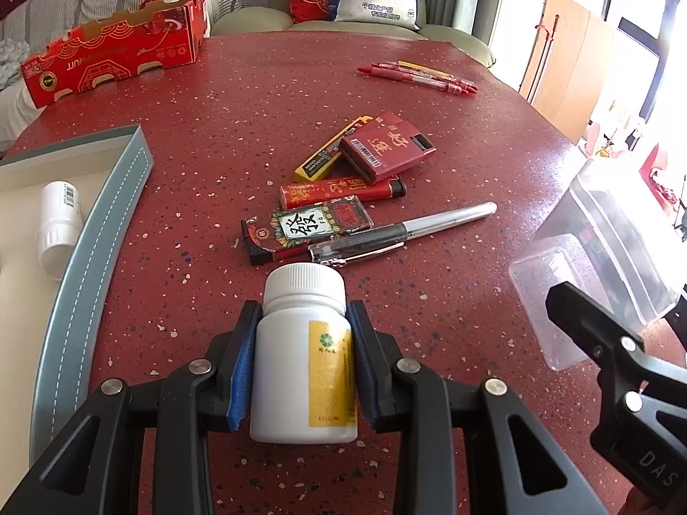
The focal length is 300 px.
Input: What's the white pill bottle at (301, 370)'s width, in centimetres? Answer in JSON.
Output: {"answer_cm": 3.1}
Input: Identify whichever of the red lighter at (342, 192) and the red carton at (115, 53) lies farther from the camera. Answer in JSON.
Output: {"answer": "red carton"}
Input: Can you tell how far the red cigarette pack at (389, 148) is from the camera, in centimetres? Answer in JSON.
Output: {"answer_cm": 18.0}
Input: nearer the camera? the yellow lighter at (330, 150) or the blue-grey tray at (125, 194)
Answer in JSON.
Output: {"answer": "blue-grey tray"}
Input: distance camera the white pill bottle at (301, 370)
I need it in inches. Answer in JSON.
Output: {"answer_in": 3.2}
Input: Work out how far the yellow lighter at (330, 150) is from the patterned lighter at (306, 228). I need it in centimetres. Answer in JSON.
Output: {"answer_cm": 7.3}
